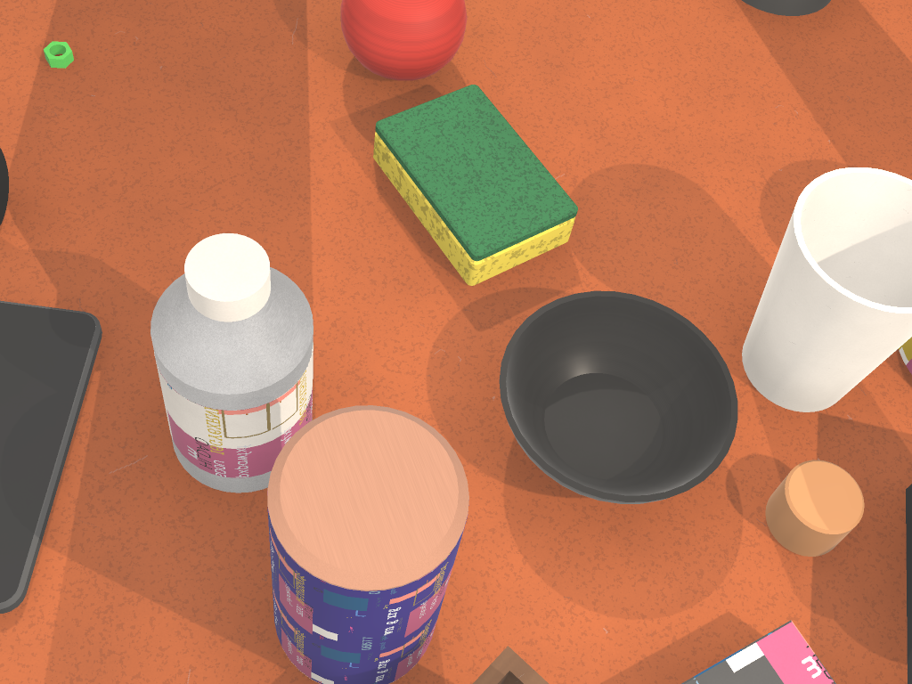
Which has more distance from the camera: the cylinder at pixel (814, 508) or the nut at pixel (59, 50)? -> nut
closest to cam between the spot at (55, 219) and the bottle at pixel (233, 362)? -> bottle at pixel (233, 362)
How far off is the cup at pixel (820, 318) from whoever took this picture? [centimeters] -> 48.9
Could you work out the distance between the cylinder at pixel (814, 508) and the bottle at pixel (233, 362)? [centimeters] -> 25.4
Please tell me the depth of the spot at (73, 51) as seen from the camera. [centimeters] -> 63.0
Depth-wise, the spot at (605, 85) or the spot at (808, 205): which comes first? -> spot at (808, 205)
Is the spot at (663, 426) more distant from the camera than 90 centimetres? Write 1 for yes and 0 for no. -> 0
